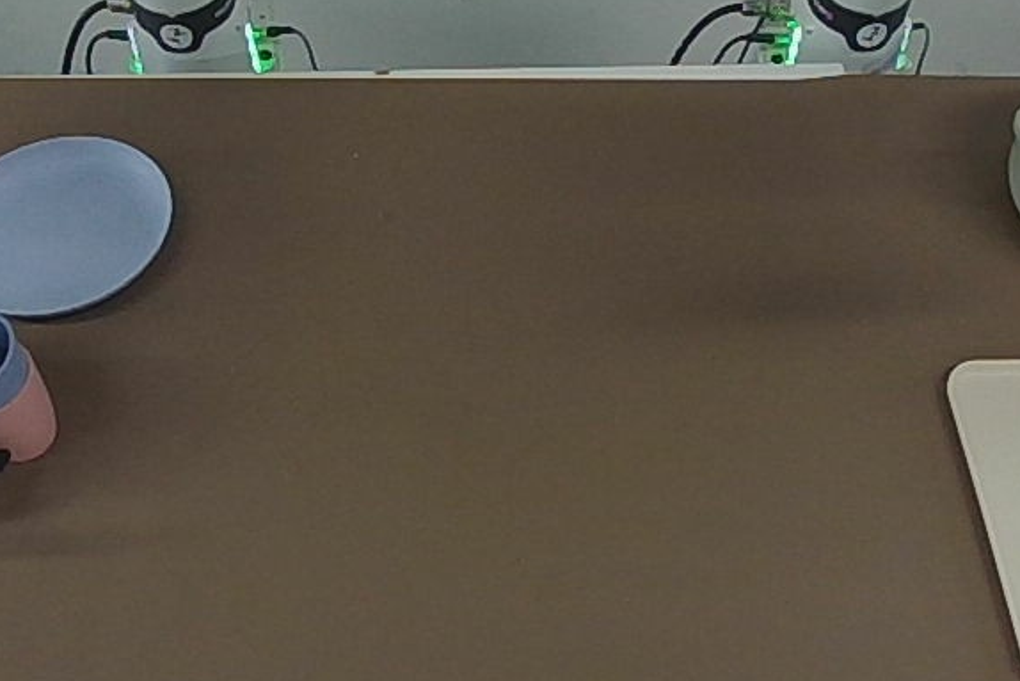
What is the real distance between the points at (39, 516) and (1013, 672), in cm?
80.9
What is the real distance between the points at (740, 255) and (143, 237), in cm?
60.3
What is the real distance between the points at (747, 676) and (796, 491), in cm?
17.1
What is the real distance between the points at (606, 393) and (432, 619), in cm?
26.1
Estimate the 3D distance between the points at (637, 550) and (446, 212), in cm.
40.8
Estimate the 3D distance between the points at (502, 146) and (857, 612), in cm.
59.1
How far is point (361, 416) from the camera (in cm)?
99.1
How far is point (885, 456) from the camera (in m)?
0.977
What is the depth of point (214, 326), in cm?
104.7
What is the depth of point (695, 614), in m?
0.893
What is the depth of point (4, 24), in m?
1.926
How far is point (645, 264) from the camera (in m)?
1.099
